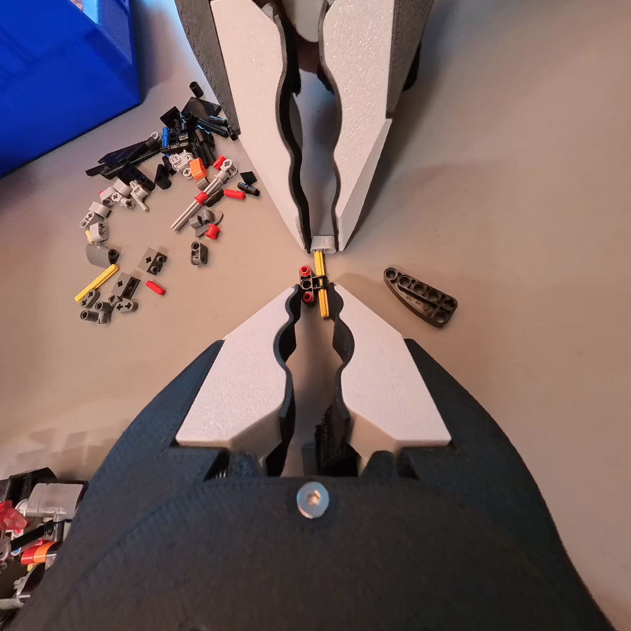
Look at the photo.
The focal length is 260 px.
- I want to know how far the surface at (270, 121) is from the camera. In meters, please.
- 0.115 m
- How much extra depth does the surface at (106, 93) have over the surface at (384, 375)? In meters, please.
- 0.136 m
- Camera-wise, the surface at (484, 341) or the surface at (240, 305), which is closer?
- The surface at (484, 341)
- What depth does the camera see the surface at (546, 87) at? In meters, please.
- 0.148 m
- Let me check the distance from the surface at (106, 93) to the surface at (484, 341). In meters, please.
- 0.331 m
